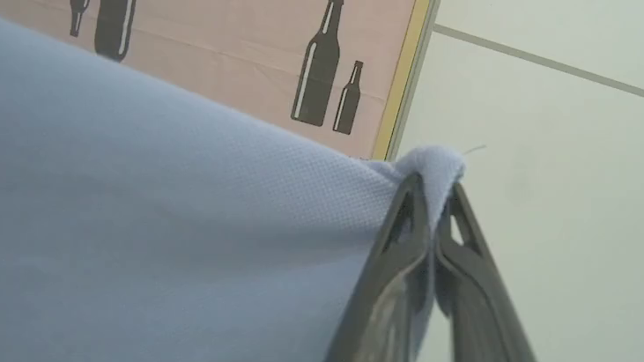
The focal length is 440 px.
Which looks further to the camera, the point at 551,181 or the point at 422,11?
the point at 551,181

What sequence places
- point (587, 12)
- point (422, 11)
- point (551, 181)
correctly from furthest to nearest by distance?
point (551, 181) > point (587, 12) > point (422, 11)

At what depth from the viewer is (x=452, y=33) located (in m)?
0.703

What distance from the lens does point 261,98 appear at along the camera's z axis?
24.91 inches

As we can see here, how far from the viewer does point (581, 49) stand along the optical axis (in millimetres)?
679

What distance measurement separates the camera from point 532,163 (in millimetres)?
761

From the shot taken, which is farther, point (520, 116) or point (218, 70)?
point (520, 116)

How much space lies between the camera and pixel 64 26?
2.081ft

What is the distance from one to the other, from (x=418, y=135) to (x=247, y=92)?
30.6 centimetres

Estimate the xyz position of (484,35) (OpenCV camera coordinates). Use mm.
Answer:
(276, -250, 697)

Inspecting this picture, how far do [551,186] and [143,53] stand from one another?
2.327 feet

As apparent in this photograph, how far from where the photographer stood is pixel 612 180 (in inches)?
29.42

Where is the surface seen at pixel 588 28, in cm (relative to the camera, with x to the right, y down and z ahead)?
(45.9, -26.5, 66.6)

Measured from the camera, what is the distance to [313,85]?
24.48 inches

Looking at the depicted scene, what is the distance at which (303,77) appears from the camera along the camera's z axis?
0.621 meters

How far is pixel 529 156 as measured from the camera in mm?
758

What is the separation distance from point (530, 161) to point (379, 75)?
0.362 meters

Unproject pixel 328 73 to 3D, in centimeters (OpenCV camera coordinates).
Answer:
(1.0, -15.1, 61.6)

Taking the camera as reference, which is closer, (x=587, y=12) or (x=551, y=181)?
(x=587, y=12)

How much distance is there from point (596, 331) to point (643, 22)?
2.072ft

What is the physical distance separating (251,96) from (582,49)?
0.562 m

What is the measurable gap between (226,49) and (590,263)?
772 millimetres

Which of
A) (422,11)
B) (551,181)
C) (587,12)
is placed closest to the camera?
(422,11)
